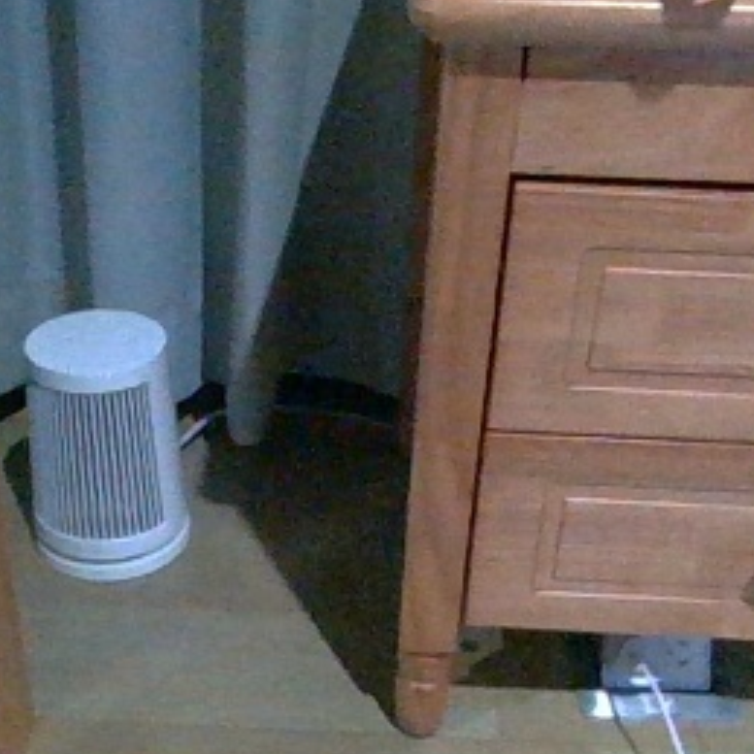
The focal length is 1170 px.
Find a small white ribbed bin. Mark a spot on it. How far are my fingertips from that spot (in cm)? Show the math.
Where the fingertips would meet: at (432, 685), depth ~ 10.2 cm
Small white ribbed bin: at (103, 417), depth ~ 86.5 cm
Forward = object depth - fingertip depth = 86.5 - 10.2 = 76.3 cm
Right of the fingertips ~ -17.8 cm
Down from the fingertips ~ -3.8 cm
Total distance = sqrt(forward**2 + right**2 + down**2) = sqrt(76.3**2 + (-17.8)**2 + (-3.8)**2) = 78.4 cm
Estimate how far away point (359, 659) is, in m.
0.87
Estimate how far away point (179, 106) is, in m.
0.93
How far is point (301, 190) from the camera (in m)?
1.00
